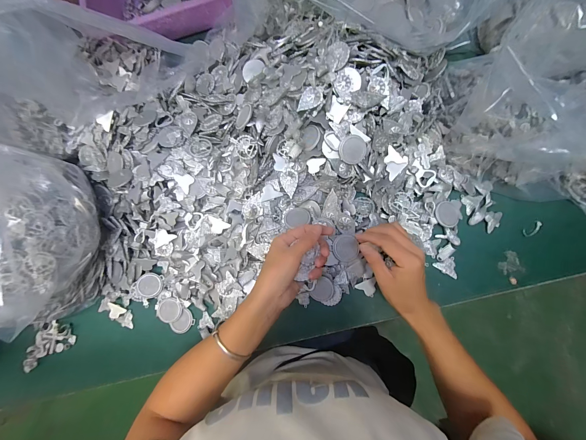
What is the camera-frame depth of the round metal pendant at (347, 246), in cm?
38.5
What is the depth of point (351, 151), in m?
0.368
